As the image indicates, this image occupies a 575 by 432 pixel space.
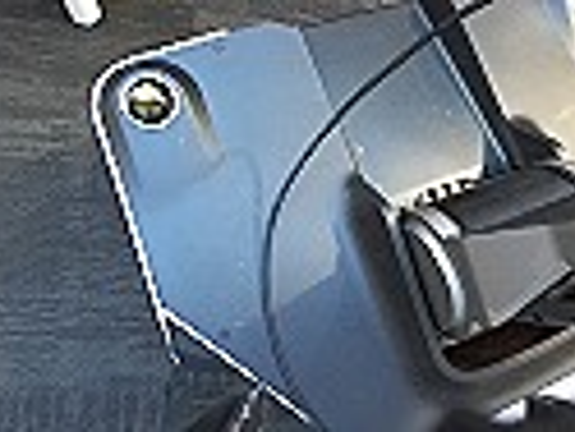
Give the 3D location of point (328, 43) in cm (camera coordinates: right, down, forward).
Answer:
(5.0, -20.8, 49.9)

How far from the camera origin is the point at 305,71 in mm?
444

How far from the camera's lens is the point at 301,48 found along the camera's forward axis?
449 millimetres

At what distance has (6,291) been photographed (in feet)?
2.089

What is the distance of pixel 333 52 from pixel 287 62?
0.083 m

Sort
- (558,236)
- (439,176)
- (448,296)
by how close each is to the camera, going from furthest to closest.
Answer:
(439,176) → (448,296) → (558,236)

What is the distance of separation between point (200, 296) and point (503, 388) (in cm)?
31.6

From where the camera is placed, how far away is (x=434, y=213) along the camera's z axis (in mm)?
351

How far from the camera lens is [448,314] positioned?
343mm

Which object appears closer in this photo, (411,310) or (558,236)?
(558,236)

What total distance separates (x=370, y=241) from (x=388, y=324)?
84mm

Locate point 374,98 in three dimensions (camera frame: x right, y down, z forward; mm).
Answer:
(103, -138, 482)

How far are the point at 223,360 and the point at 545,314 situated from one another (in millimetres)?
269

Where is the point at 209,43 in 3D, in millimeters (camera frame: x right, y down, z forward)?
(-80, -178, 437)

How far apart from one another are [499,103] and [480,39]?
0.271 ft

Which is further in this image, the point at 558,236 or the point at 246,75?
the point at 246,75

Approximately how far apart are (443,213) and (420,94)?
0.206 m

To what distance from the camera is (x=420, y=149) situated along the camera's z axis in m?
0.470

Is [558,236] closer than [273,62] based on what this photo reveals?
Yes

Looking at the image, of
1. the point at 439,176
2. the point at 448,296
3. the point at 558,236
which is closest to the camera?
the point at 558,236

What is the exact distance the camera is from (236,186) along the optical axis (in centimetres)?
40.9

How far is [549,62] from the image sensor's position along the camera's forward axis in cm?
48.6

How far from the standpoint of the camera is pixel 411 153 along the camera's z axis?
0.467 m
